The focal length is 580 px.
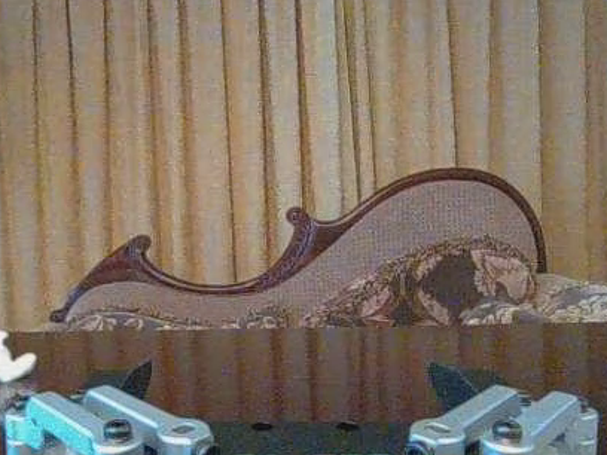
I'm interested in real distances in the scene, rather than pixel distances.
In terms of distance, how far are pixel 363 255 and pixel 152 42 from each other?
138.7 centimetres

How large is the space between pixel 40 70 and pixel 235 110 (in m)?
0.917

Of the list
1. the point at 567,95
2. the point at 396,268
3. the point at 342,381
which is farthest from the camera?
the point at 567,95

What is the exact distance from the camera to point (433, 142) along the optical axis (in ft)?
8.291

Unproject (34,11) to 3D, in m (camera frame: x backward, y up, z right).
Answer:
(-2.551, 0.980, -1.212)

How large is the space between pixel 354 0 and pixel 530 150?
970 millimetres

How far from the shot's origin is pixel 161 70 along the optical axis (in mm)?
2530

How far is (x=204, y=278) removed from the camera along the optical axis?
255.8 cm

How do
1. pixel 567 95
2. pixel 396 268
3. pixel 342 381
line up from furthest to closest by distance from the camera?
pixel 567 95 > pixel 396 268 > pixel 342 381

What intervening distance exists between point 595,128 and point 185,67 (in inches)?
68.96

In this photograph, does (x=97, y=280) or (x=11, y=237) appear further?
(x=11, y=237)

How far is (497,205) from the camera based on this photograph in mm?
1950

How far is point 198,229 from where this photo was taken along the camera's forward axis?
8.384ft

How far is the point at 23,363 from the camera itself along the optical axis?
0.614 m

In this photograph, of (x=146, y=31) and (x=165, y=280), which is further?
(x=146, y=31)

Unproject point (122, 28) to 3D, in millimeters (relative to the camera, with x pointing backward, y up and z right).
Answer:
(-2540, 883, -802)

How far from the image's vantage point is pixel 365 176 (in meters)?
2.531

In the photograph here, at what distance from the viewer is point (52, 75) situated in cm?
255.7

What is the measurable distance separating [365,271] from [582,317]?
0.688 m

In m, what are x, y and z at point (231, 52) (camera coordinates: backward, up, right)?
(-2.514, 0.757, -0.313)

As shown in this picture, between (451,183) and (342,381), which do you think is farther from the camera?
(451,183)

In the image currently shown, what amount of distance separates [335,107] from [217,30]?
0.618 m

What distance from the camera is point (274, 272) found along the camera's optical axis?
2.014 metres
